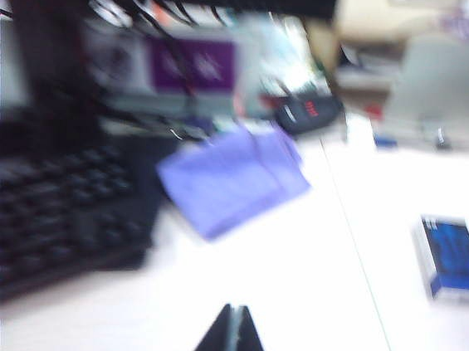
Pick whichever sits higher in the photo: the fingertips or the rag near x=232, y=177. The rag near x=232, y=177 is higher in the photo.
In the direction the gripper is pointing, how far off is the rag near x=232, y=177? Still 335mm.
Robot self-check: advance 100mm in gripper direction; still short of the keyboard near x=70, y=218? yes
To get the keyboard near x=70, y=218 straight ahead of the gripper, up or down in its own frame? You'd move down.
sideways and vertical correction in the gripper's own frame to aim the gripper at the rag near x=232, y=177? The gripper should go 44mm left and 166mm down.
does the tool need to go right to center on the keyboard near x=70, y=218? no
